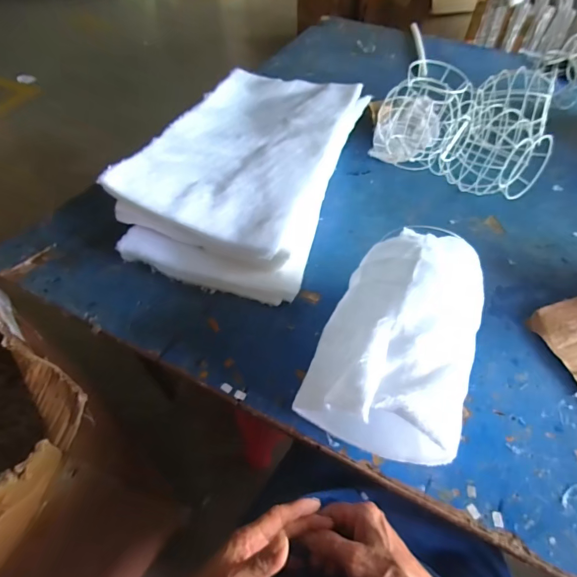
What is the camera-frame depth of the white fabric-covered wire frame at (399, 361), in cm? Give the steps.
Edge pixels: (455, 233), (365, 451)
Real size parallel to the image plane ≈ 25.4 cm
Apparent size = √((455 - 365)² + (451 - 233)²) = 236 px
Focal length ≈ 370 px
Distance from the camera = focal length × real size / apparent size = 370 × 25.4 / 236 = 39.8 cm
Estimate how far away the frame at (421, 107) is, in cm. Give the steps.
Edge pixels: (447, 63), (395, 166)
Real size parallel to the image plane ≈ 21.3 cm
Apparent size = √((447 - 395)² + (166 - 63)²) = 115 px
Distance from the camera = focal length × real size / apparent size = 370 × 21.3 / 115 = 68.5 cm
